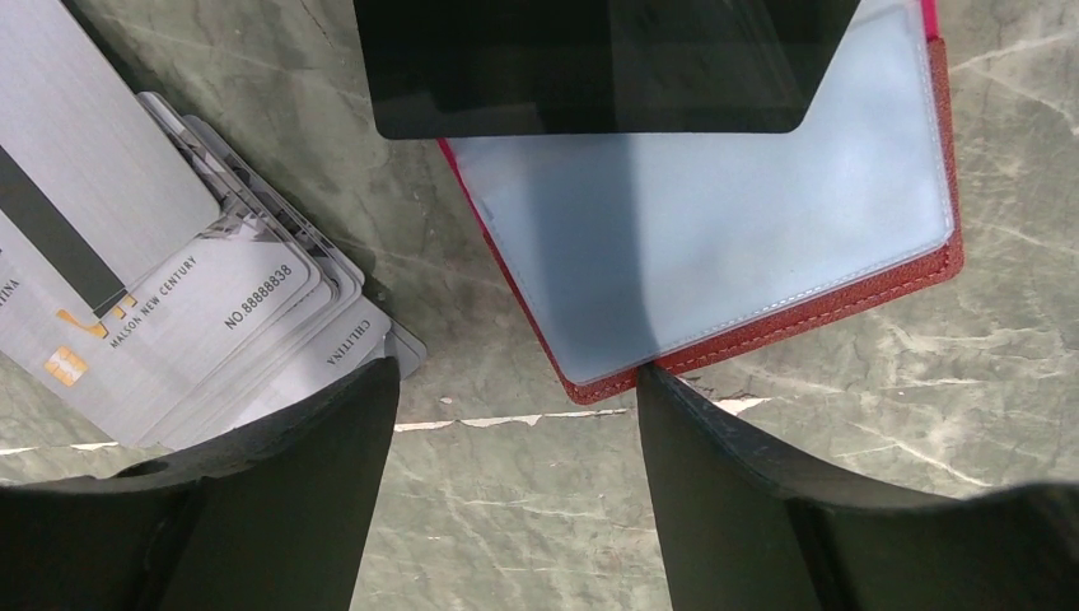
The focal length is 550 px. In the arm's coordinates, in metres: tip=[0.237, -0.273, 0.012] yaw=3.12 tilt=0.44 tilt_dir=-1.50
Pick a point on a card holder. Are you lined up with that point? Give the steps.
Card holder: at (496, 164)
Going straight down, the gripper lands at: (517, 364)
Error right in the image ≈ -0.003 m
Error up in the image ≈ 0.057 m
Image right, in the arm's axes = (cos(yaw), sin(yaw)) = (cos(3.12), sin(3.12)) = (-1.000, 0.022)
Image up, in the arm's axes = (-sin(yaw), cos(yaw)) = (-0.022, -1.000)
Move = error right * image right + error up * image up = -0.003 * (-1.000, 0.022) + 0.057 * (-0.022, -1.000) = (0.002, -0.057) m
New position = tip + move = (0.237, -0.273) + (0.002, -0.057) = (0.239, -0.330) m
Distance to move = sqrt(0.002^2 + (-0.057)^2) = 0.057 m
Lined up (within 0.02 m)? 0.057 >= 0.02, so no
